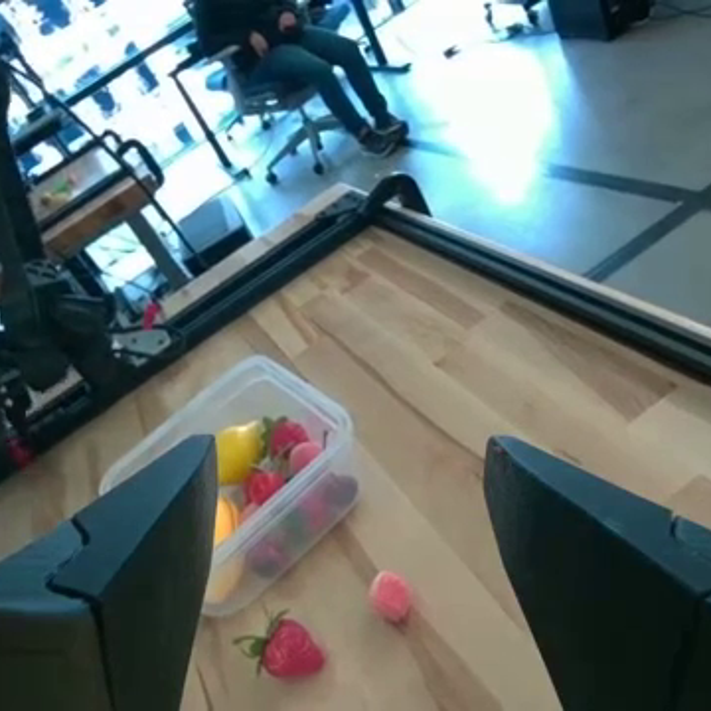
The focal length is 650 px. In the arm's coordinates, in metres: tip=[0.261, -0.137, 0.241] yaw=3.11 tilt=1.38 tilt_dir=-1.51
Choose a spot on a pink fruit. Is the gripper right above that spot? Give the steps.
Pink fruit: pixel (392, 591)
Going straight down, the gripper lands: below the picture
Error right in the picture ≈ -0.071 m
Error up in the picture ≈ 0.154 m
Picture right, in the arm's axes = (cos(yaw), sin(yaw)) = (cos(3.11), sin(3.11)) = (-1.000, 0.032)
Picture up, in the arm's axes = (-sin(yaw), cos(yaw)) = (-0.032, -1.000)
Move = error right × picture right + error up × picture up = -0.071 × (-1.000, 0.032) + 0.154 × (-0.032, -1.000) = (0.066, -0.156) m
New position = tip + move = (0.261, -0.137) + (0.066, -0.156) = (0.327, -0.293) m
Length of the move = √(0.066² + (-0.156)²) = 0.169 m
Lined up (within 0.02 m)? 0.169 ≥ 0.02, so no
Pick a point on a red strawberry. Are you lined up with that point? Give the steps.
Red strawberry: pixel (285, 433)
Going straight down, the gripper lands: below the picture
Error right in the picture ≈ -0.134 m
Error up in the picture ≈ 0.305 m
Picture right, in the arm's axes = (cos(yaw), sin(yaw)) = (cos(3.11), sin(3.11)) = (-1.000, 0.032)
Picture up, in the arm's axes = (-sin(yaw), cos(yaw)) = (-0.032, -1.000)
Move = error right × picture right + error up × picture up = -0.134 × (-1.000, 0.032) + 0.305 × (-0.032, -1.000) = (0.124, -0.309) m
New position = tip + move = (0.261, -0.137) + (0.124, -0.309) = (0.385, -0.446) m
Length of the move = √(0.124² + (-0.309)²) = 0.333 m
Lined up (within 0.02 m)? 0.333 ≥ 0.02, so no
